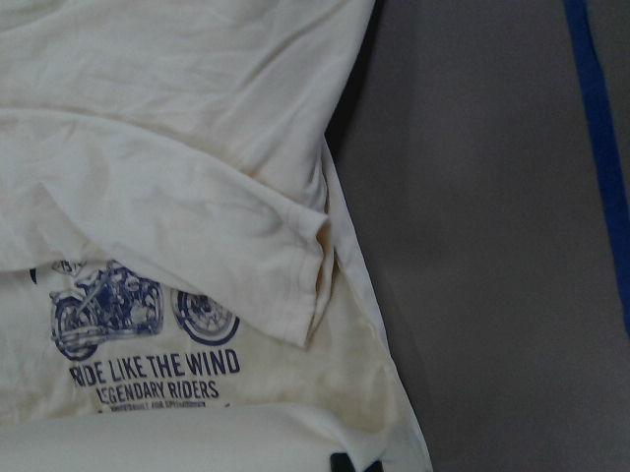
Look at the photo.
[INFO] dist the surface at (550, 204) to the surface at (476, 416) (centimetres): 12
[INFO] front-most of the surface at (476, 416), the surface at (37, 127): surface at (476, 416)
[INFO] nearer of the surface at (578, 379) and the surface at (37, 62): surface at (578, 379)
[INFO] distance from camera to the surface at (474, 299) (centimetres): 24
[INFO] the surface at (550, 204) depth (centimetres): 22
